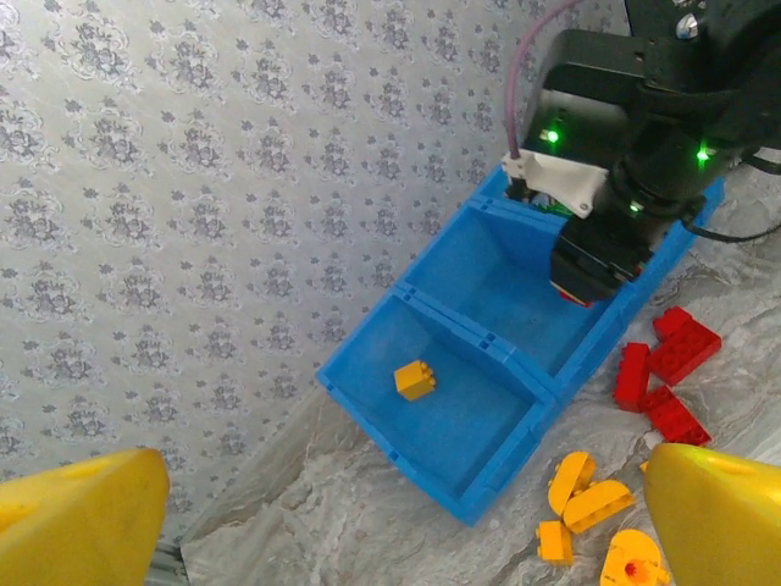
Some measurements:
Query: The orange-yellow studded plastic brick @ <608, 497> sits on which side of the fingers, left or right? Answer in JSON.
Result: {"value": "right"}
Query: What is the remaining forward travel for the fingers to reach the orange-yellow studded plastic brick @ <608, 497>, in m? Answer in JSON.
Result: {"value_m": 0.24}
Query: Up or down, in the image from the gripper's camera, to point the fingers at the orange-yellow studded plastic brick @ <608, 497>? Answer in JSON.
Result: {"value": "down"}
